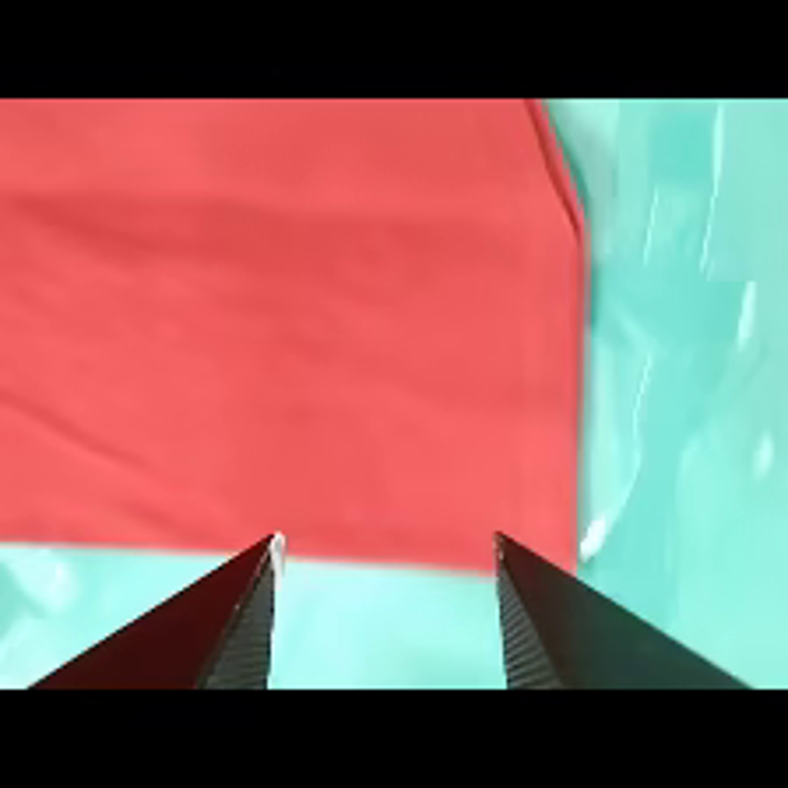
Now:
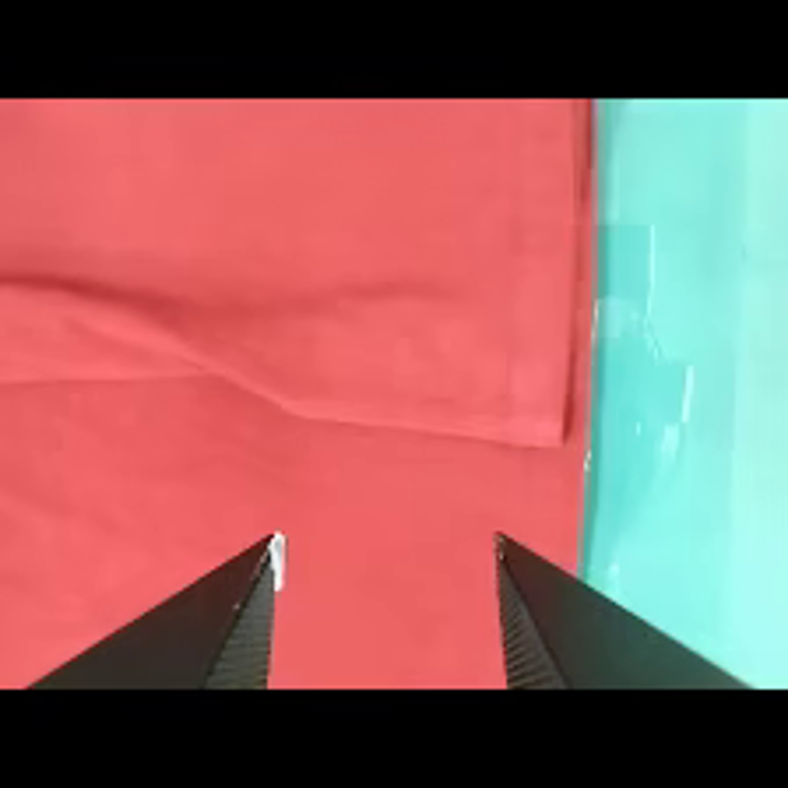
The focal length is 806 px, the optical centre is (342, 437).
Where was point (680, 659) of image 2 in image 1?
on the gripper
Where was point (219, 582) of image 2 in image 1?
on the gripper
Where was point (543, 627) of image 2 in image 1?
on the gripper
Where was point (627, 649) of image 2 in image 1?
on the gripper
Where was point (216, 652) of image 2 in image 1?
on the gripper
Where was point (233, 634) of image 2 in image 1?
on the gripper
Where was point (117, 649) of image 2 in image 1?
on the gripper
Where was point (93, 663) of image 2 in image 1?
on the gripper
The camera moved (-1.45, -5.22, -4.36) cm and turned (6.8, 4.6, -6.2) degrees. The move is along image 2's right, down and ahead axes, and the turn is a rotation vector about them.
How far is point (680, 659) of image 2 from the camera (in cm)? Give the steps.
Match in image 1: it moves with the camera, so can't triangulate
Estimated depth ≈ 10.9 cm
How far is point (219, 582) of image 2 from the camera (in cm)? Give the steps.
Match in image 1: it moves with the camera, so can't triangulate
Estimated depth ≈ 14.0 cm
